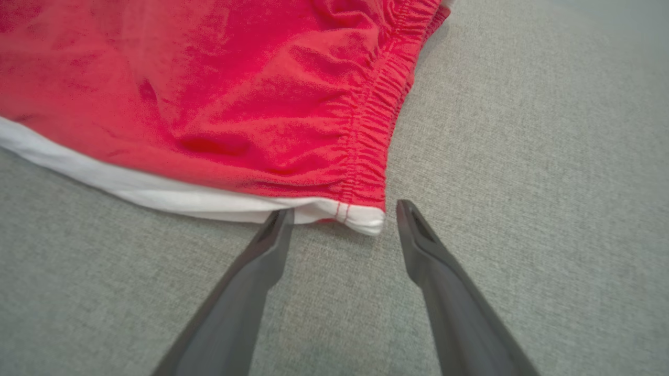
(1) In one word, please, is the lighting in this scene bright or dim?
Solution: Bright
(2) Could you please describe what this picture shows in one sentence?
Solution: Two dark gripper fingers are positioned around the white-trimmed corner of a red fabric item with a gathered edge, lying on a grey textured surface.
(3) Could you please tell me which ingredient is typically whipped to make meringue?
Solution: Egg whites
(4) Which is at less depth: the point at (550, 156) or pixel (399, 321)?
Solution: pixel (399, 321)
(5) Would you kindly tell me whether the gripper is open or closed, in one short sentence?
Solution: The gripper is open.
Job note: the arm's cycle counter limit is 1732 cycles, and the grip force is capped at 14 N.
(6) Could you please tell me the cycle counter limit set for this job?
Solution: 1732 cycles
